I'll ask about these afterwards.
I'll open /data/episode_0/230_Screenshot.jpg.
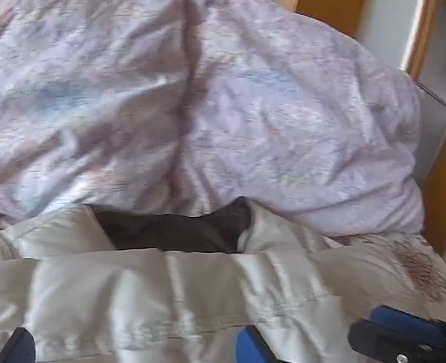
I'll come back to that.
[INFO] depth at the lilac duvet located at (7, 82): 28.4 cm
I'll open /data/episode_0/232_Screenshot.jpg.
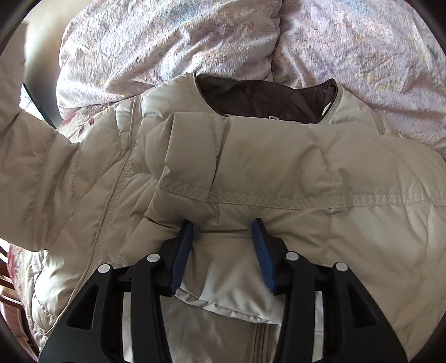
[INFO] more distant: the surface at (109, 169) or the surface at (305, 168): The surface at (109, 169)
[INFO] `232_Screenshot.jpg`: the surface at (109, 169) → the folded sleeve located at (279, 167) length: 17.0 cm
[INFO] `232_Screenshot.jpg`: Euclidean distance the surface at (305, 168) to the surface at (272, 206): 3.8 cm
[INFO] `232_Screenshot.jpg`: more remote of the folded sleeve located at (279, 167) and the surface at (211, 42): The surface at (211, 42)
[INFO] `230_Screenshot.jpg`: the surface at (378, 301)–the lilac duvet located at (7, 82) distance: 43.6 cm
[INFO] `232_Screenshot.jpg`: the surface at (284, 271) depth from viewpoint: 6.8 cm
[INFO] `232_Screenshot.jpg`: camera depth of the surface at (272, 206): 11.5 cm
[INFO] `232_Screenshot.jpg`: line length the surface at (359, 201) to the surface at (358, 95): 18.9 cm
